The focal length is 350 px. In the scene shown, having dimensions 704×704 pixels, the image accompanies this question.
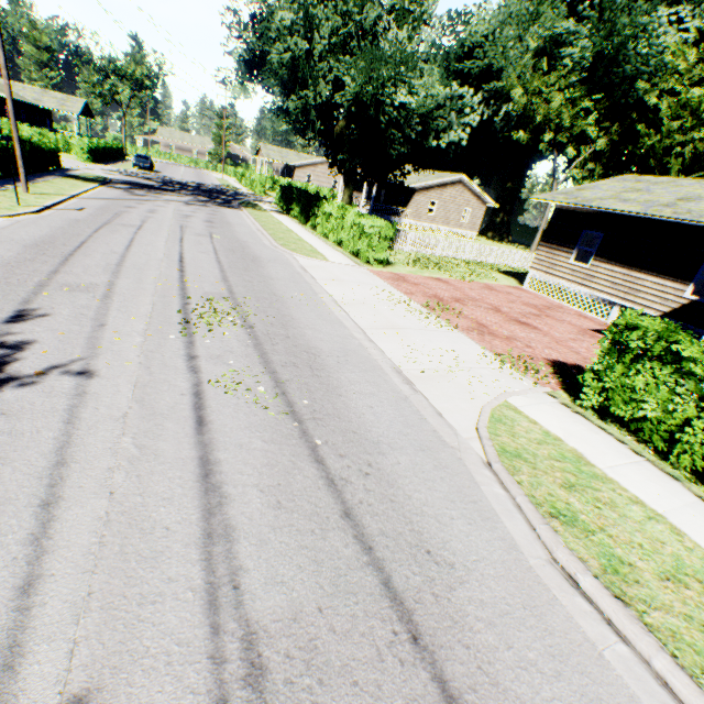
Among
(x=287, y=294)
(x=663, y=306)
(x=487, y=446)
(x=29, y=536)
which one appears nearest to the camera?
(x=29, y=536)

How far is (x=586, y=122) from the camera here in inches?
1371

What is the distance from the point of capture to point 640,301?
577 inches

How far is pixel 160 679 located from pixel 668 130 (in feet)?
160

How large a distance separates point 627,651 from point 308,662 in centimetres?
288

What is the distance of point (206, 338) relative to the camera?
688cm

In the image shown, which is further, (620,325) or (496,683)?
(620,325)

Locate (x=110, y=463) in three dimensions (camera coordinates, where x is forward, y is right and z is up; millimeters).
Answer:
(3832, -2629, -1215)

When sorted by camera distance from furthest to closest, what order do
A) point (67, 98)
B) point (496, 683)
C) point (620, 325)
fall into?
point (67, 98)
point (620, 325)
point (496, 683)

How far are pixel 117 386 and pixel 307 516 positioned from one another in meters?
3.39

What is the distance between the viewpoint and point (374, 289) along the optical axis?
1270 centimetres

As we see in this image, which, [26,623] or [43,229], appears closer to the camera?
[26,623]

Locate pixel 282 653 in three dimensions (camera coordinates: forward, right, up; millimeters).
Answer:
(2635, -523, -2260)

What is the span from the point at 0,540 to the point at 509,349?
33.2ft

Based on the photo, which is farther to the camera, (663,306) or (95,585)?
(663,306)

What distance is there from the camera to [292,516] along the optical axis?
3695mm

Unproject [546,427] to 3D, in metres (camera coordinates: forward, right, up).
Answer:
(6.22, 3.43, -1.33)

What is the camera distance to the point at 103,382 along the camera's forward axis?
505cm

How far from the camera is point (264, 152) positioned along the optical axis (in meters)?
60.0

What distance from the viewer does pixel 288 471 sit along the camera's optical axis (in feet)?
13.9

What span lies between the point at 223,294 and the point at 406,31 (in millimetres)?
18005

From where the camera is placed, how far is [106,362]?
18.0ft

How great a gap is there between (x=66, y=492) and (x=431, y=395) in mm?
5333
